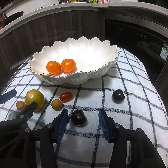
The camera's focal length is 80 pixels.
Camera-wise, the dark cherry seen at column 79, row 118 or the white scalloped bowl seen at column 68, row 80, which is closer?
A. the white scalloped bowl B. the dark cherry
B.
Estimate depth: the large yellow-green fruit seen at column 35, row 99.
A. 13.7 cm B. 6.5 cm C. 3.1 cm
A.
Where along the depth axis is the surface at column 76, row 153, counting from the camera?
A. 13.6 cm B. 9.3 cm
B.
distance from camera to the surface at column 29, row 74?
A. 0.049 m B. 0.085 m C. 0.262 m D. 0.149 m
C.
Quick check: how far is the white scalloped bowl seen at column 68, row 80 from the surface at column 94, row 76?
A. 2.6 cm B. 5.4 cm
B.
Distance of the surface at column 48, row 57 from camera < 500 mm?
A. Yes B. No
A.
